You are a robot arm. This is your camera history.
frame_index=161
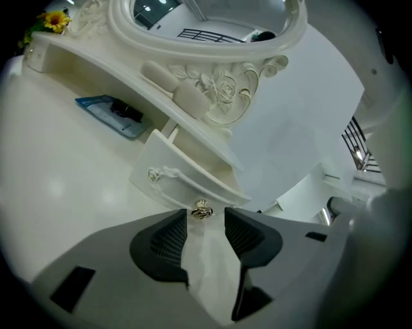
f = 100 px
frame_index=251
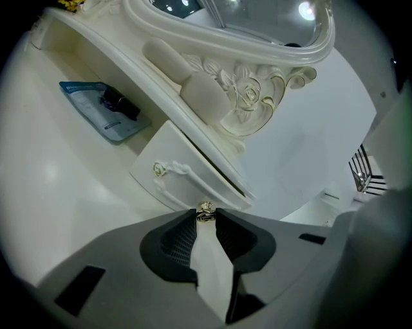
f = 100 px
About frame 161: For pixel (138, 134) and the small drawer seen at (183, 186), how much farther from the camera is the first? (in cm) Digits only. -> 7.1
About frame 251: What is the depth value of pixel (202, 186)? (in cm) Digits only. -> 10.2
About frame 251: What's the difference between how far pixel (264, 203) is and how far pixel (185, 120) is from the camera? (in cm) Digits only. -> 34.3
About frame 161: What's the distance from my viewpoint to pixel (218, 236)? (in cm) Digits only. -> 14.3
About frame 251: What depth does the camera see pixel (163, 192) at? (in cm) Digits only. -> 10.6
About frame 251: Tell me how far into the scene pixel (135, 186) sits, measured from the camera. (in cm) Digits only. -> 9.3
